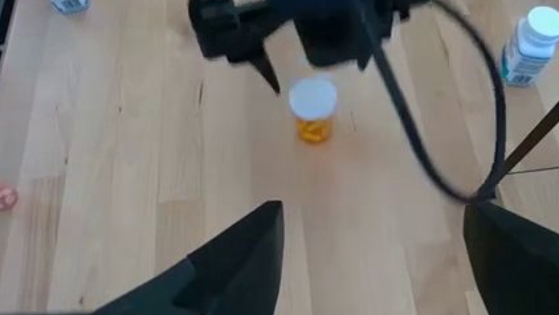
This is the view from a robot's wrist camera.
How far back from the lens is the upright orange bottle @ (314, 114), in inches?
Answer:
Roughly 15.5 inches from the viewpoint.
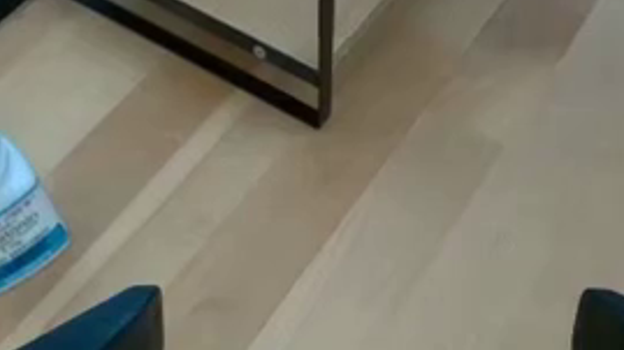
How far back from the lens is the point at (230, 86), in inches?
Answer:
Roughly 16.5 inches from the viewpoint.
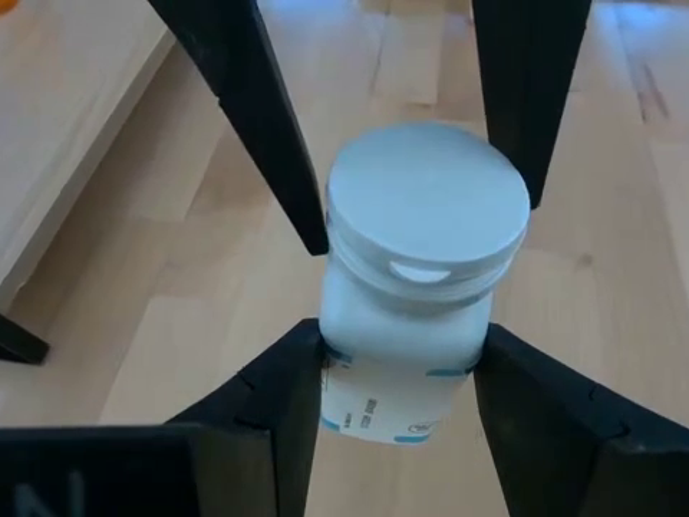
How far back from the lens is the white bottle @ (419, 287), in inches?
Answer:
Roughly 3.2 inches from the viewpoint.
